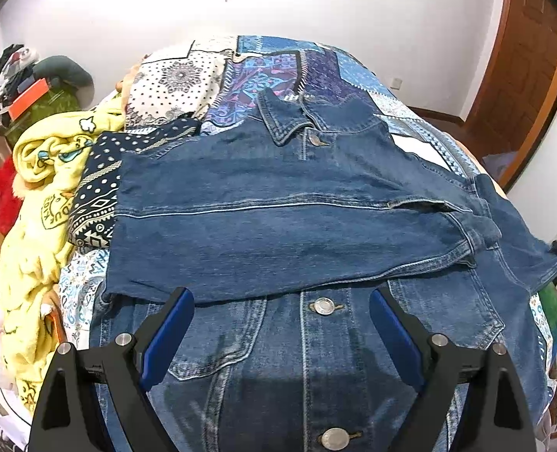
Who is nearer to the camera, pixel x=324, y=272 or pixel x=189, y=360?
Pixel x=189, y=360 is in front.
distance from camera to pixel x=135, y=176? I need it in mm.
It's about 266 mm away.
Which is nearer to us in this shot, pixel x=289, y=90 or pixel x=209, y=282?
Pixel x=209, y=282, by the look of it.
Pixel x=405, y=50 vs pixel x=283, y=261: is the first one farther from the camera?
yep
